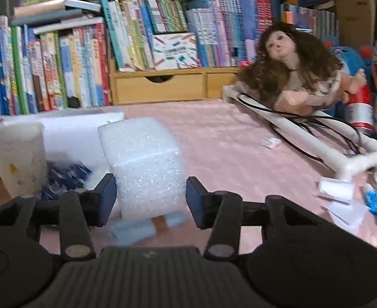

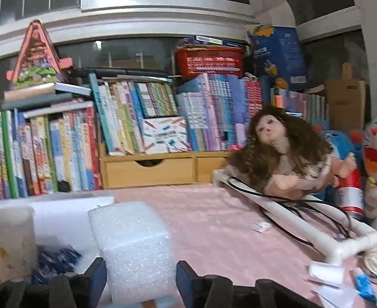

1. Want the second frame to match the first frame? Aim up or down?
down
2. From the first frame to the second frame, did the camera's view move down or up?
up
